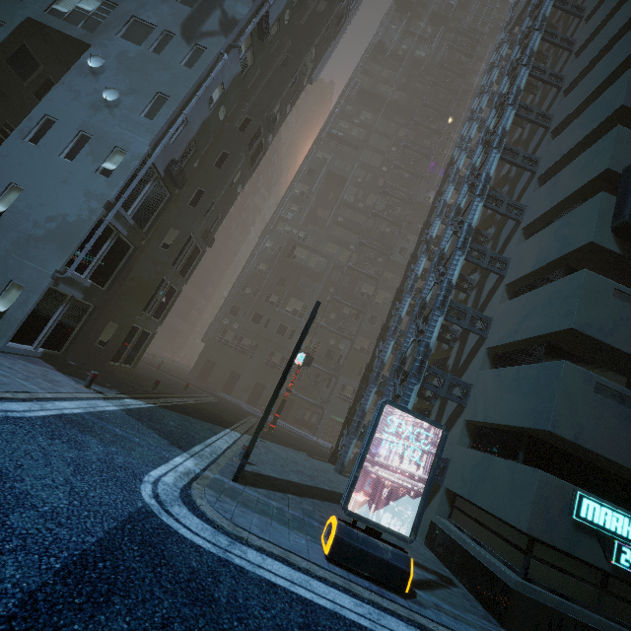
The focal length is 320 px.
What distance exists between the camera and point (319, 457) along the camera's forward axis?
768 inches

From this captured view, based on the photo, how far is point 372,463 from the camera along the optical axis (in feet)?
40.3

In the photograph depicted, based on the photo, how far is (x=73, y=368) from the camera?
12.5 m

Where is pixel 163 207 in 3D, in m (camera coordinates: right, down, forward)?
(-7.08, -5.02, 14.67)

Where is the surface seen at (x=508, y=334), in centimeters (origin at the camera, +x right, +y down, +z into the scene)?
(714, 71, 1169)

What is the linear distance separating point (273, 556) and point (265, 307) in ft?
104

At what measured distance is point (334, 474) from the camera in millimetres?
16109

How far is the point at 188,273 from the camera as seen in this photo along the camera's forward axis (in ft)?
66.2

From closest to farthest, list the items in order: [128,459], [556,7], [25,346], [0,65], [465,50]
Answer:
1. [128,459]
2. [25,346]
3. [0,65]
4. [556,7]
5. [465,50]

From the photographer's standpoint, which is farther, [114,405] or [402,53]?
[402,53]

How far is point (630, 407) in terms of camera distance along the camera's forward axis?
8547 mm

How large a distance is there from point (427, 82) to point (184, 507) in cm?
5956

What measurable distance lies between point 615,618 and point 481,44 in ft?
224

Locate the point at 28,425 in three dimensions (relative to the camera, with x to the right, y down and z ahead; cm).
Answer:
(-560, 214, 615)

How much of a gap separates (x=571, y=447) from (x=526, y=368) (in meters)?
2.36

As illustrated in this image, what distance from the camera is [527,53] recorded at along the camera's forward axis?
56.3 feet

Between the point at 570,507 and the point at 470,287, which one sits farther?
the point at 470,287

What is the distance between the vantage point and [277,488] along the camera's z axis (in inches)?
369

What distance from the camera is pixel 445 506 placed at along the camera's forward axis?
11195 mm

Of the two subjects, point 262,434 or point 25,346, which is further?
point 262,434

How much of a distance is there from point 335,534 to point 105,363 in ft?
47.6

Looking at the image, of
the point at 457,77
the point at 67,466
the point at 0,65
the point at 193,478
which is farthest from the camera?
the point at 457,77

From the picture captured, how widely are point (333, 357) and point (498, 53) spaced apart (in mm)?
31503
